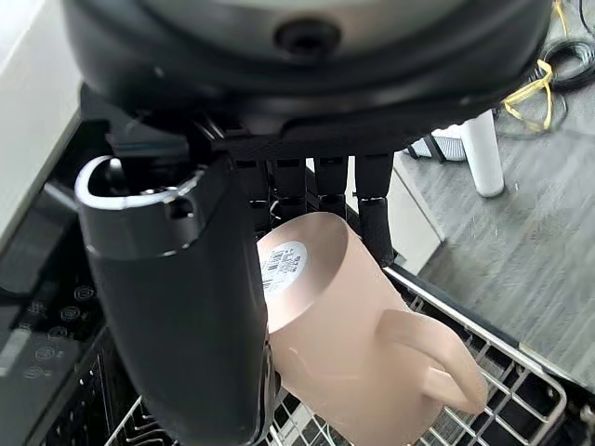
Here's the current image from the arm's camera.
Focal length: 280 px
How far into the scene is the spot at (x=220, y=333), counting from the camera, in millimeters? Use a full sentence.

In camera coordinates, the spot at (x=220, y=333) has a depth of 61 mm.

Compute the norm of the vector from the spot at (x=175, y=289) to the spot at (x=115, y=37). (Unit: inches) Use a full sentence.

As the crow flies, the spot at (x=175, y=289) to the spot at (x=115, y=37) is 1.6 in.

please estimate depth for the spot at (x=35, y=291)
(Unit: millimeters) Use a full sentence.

Seen from the camera, the spot at (x=35, y=291) lies at a depth of 217 mm.

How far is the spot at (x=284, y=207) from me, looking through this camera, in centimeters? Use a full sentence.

From where the picture was taken, the spot at (x=284, y=207) is about 15.0 cm away.

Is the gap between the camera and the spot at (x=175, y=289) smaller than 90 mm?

yes

